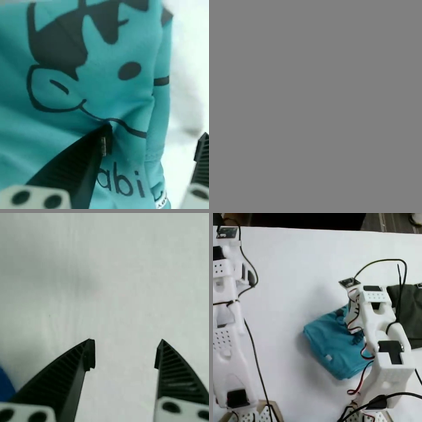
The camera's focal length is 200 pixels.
Question: Is pixel (2,105) nearer the camera than pixel (1,176), or is it the reverse?
Answer: pixel (2,105)

Question: Depth ordering question: pixel (46,197) in front of pixel (85,93) relative to the camera? Yes or no?
Answer: yes

Question: Estimate how far pixel (52,151) lies from pixel (46,197) in the physical scene. I need it in m.
Answer: 0.072 m

Question: I'd like to know the distance between pixel (75,122) and pixel (1,176). I need it in m.
Answer: 0.079 m

Question: What's the depth to pixel (5,170)? I need it in m.
Answer: 0.154 m

Question: Find the distance between pixel (52,151) and the camera. I need it in m.
Answer: 0.144 m

Question: distance camera pixel (75,122)
I need it in m.
Answer: 0.131 m

Question: Estimate the true distance between pixel (85,93) and pixel (5,170). I need it in m.
Answer: 0.092 m

